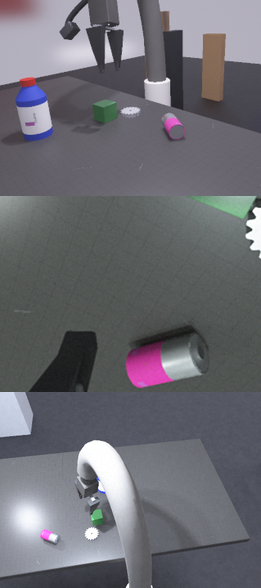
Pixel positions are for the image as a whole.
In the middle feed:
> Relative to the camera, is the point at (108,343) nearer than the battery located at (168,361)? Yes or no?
no
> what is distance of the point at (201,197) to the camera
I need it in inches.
6.8 in, roughly.
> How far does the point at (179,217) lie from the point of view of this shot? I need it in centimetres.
That's 23.0 cm.
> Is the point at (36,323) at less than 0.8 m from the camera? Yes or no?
yes
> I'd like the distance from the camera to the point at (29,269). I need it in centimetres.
I'd say 29.6 cm.
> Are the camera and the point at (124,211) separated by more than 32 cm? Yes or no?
no
